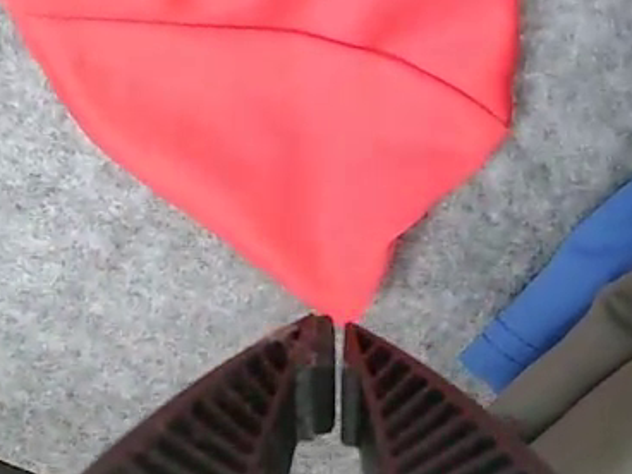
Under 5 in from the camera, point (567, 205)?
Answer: no
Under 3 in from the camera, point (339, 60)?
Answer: no
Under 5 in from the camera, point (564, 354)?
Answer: no
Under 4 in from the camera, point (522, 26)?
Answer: no
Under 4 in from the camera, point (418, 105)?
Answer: no
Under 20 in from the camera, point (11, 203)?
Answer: yes
